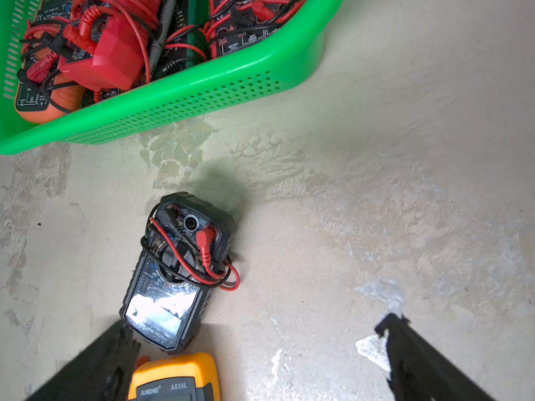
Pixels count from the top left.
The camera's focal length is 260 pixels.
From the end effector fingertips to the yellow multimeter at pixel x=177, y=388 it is 162mm.
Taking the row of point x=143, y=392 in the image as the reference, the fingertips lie above it.
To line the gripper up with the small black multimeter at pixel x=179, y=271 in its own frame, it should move 67mm left and 66mm down.
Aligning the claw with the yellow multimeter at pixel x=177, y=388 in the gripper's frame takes 66mm left and 137mm down.
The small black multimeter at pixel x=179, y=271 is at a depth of 216mm.
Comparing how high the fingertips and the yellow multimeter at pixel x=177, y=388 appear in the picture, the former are higher.
